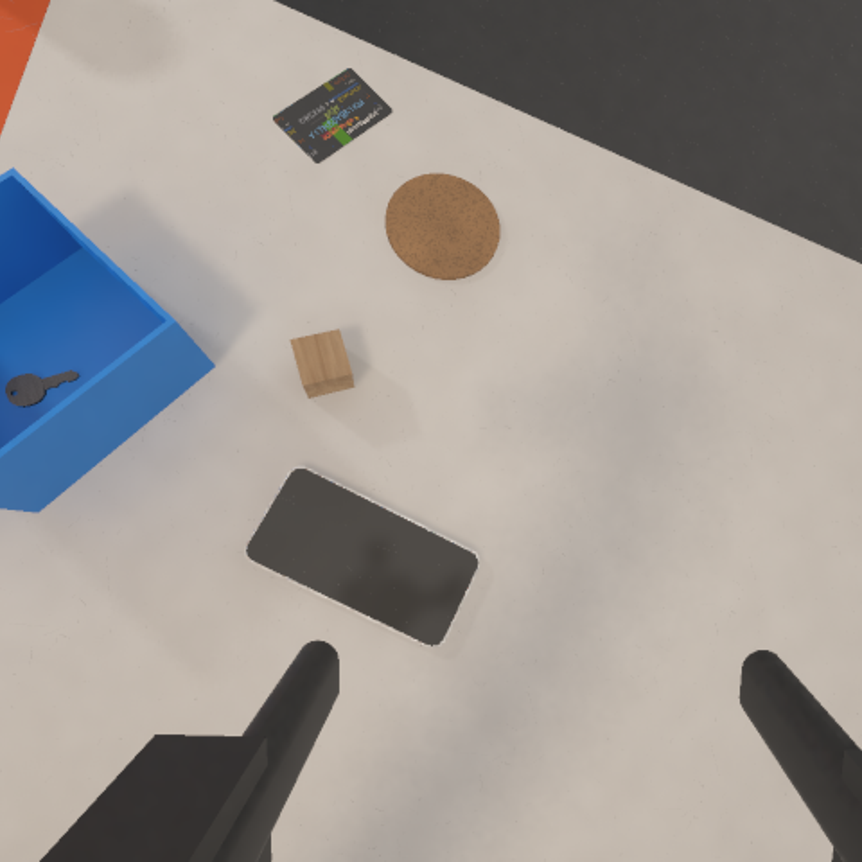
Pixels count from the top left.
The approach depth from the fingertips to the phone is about 0.246 meters.
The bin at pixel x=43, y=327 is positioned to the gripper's left.
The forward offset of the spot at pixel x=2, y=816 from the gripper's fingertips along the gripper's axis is 0.160 meters.
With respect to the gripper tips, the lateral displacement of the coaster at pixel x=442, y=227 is 0.062 meters to the left.
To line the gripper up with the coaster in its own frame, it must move 0.186 meters up.
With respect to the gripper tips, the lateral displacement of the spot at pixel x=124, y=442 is 0.273 meters to the left.
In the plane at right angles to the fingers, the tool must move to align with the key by 0.327 meters to the left and 0.059 meters up.
